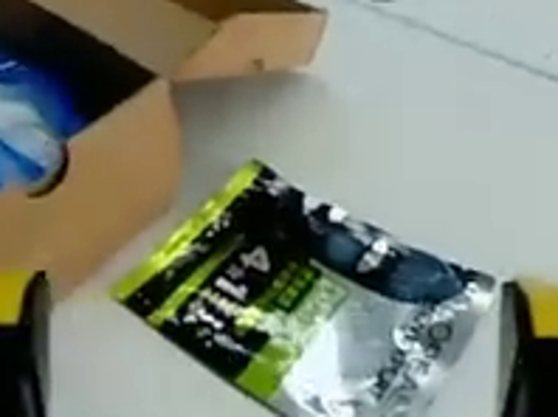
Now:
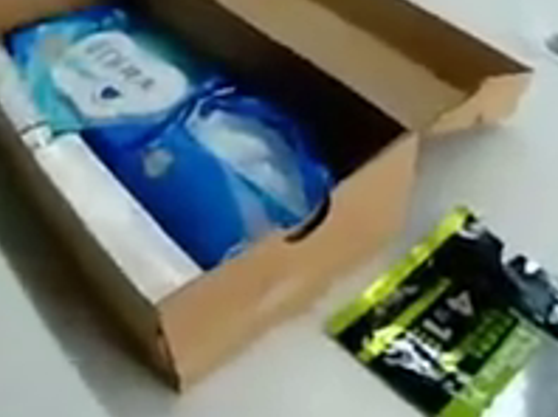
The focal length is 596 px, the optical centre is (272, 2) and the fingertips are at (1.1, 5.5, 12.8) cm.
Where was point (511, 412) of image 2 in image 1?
[320, 370]
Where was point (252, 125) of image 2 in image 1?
[23, 93]
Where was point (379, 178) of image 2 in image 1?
[129, 128]
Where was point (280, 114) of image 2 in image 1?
[55, 81]
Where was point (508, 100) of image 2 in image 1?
[297, 44]
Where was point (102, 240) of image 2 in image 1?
out of view
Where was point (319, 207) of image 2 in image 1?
[62, 160]
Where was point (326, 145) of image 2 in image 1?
[92, 106]
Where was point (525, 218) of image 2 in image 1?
[325, 164]
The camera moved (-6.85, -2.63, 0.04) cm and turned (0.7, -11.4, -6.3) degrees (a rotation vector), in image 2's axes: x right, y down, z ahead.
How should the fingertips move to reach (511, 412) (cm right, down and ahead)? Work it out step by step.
In image 1: (320, 370)
Lens distortion: too large to triangulate
Depth ≈ 22.1 cm
Right of the camera ≈ 11.6 cm
Down from the camera ≈ 19.9 cm
Offset = (right, down, depth) − fingertips = (11.6, 19.9, 22.1) − (1.1, 5.5, 12.8) = (10.5, 14.4, 9.3) cm
Between the fingers? no
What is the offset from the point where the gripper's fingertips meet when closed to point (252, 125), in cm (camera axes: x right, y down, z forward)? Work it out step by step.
In image 1: (23, 93)
Lens distortion: too large to triangulate
Depth ≈ 31.7 cm
Right of the camera = (x − centre x) × depth ÷ focal length = (252 − 272) × 31.7 ÷ 596 = -1.1 cm
Down from the camera = (y − centre y) × depth ÷ focal length = (125 − 2) × 31.7 ÷ 596 = 6.5 cm
Offset = (right, down, depth) − fingertips = (-1.1, 6.5, 31.7) − (1.1, 5.5, 12.8) = (-2.2, 1.0, 18.9) cm
Between the fingers? no
